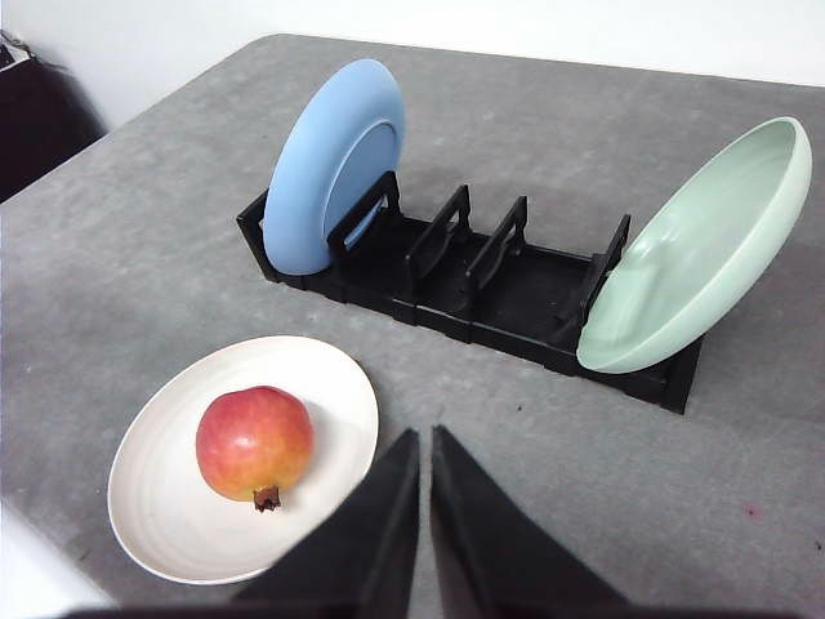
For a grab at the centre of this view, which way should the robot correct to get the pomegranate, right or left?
Left
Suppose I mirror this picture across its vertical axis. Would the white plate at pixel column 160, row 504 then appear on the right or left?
Right
